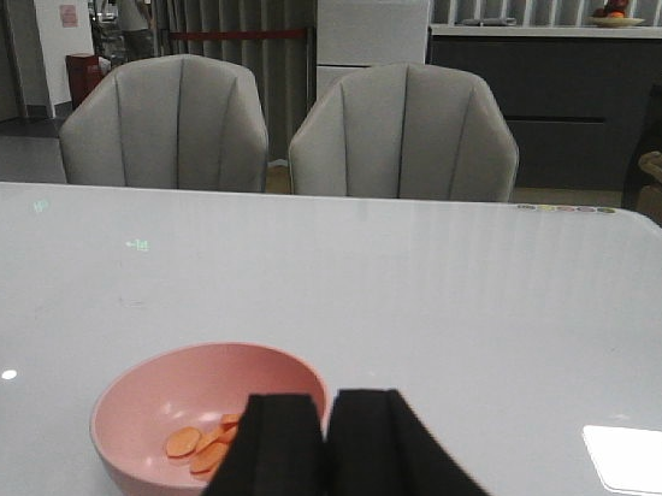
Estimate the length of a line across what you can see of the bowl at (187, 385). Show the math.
Physical span ≈ 13.2 cm
Edges: (109, 475), (288, 352)
Span in pixels = √((288 − 109)² + (475 − 352)²) = 217 px
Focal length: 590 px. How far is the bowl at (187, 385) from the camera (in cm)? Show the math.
Depth = focal length × physical span / span in pixels = 590 × 13.2 / 217 = 35.9 cm
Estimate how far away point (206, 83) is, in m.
1.288
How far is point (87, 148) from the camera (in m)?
1.261
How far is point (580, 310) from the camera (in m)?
0.564
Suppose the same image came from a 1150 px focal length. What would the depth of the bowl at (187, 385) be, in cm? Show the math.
Depth = focal length × physical span / span in pixels = 1150 × 13.2 / 217 = 70.0 cm
